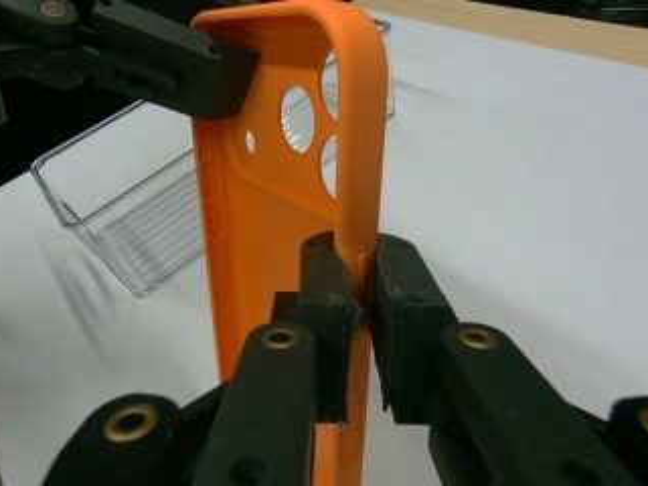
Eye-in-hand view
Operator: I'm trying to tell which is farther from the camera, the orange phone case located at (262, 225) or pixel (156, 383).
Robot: Pixel (156, 383).
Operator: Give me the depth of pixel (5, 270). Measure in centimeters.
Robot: ~33.9cm.
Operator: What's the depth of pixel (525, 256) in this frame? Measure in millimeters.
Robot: ~251mm.
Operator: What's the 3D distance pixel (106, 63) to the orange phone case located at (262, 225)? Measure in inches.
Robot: ~2.3in.
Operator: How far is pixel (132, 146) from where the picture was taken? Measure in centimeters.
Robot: ~41.6cm.
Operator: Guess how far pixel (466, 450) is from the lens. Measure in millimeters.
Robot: ~66mm.
